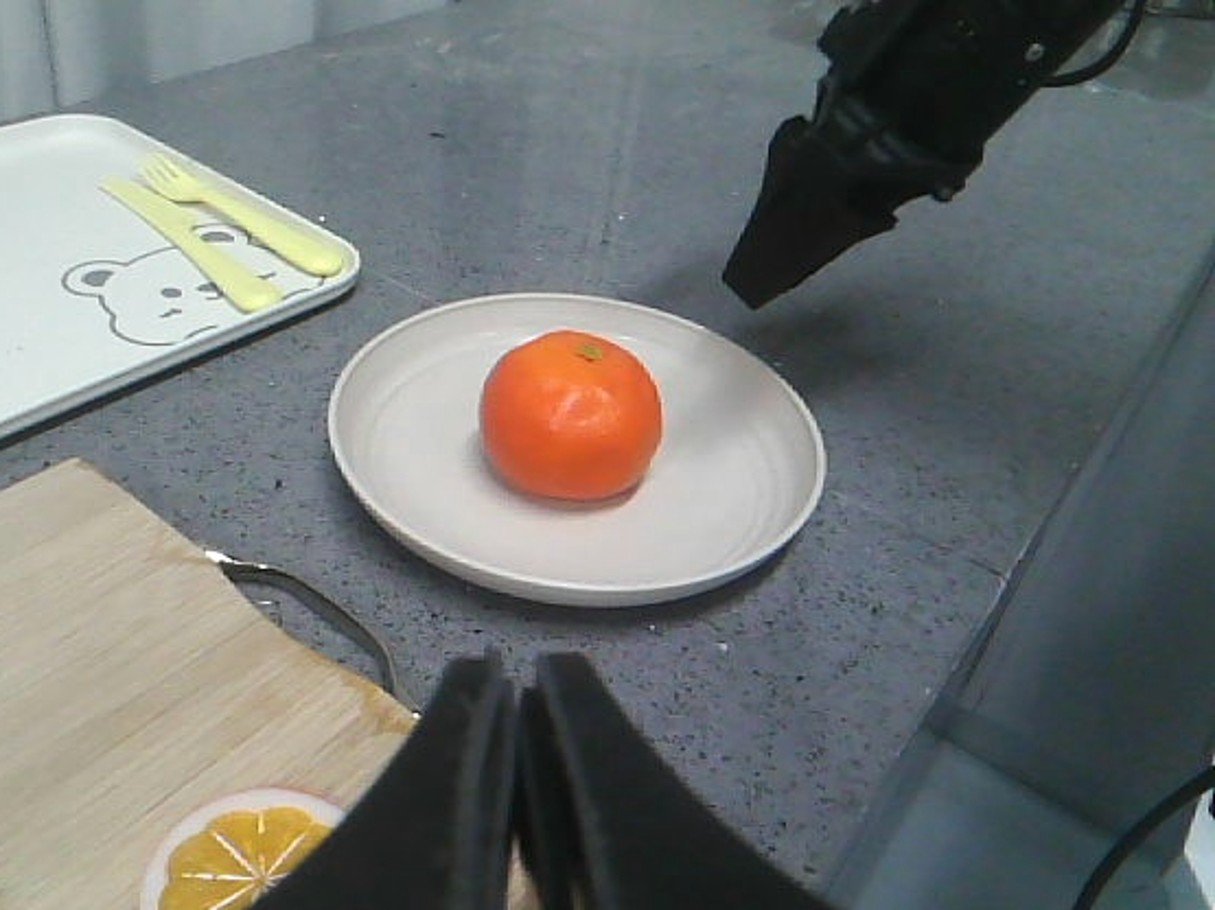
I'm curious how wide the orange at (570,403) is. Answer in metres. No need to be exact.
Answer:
0.07m
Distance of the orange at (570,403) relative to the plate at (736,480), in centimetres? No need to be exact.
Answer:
9cm
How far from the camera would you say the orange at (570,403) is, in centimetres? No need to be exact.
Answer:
41cm
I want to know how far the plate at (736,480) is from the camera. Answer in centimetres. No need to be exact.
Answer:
45cm
